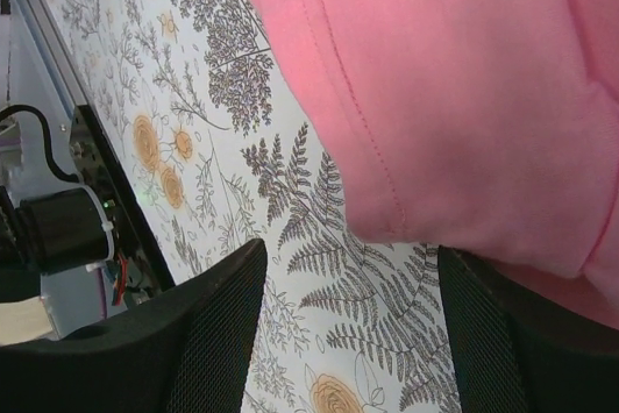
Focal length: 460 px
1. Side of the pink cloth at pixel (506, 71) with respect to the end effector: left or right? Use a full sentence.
In the photo, the pink cloth at pixel (506, 71) is found to the right of the gripper.
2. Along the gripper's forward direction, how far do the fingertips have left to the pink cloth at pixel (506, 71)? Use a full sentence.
Only counting the approach direction, the pink cloth at pixel (506, 71) is forward of the fingertip plane by 0.5 inches.
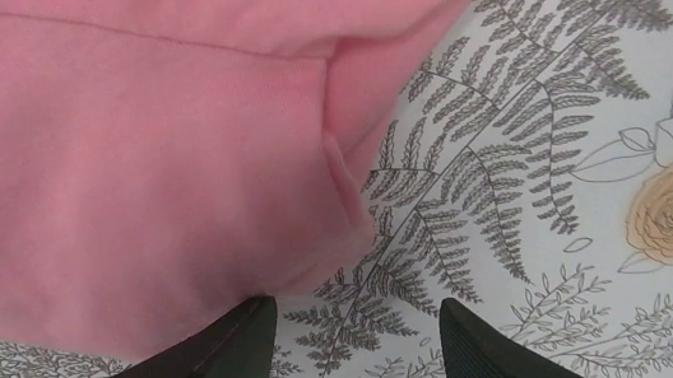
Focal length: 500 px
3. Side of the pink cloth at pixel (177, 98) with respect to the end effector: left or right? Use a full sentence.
In the photo, the pink cloth at pixel (177, 98) is found to the left of the gripper.
